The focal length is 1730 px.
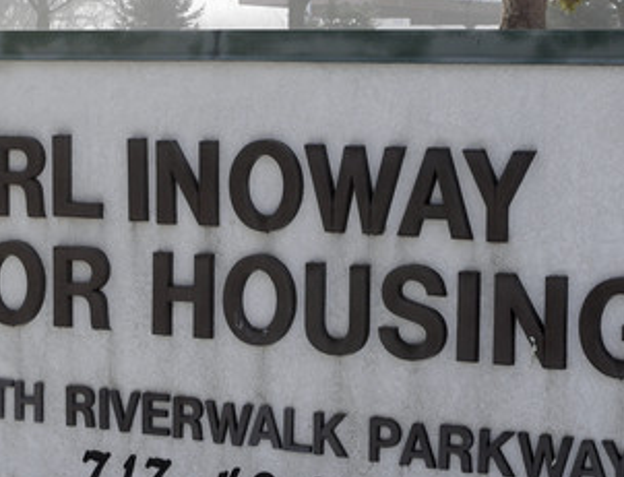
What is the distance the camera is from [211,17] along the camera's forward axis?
66.7 metres

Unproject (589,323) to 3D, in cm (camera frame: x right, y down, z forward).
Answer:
(71, 22, 445)

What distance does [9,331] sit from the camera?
17.3 feet

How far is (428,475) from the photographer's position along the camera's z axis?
15.3 feet

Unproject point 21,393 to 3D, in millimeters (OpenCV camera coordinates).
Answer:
(-889, 474, 5262)

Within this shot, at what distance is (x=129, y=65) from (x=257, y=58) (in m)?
0.44

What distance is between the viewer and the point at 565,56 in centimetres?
444

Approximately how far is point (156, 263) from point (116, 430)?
0.52m

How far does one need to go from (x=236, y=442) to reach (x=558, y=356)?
1000 mm

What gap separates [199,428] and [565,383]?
111 cm

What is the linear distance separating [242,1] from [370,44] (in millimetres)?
50580

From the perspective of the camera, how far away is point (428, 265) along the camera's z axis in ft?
15.3

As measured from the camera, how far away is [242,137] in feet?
16.0

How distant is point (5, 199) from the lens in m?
5.26

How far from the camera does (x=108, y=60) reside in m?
5.09

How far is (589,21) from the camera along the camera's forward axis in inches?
1771

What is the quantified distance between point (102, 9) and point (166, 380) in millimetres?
55888

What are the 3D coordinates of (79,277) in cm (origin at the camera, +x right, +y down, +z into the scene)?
(-70, 12, 517)
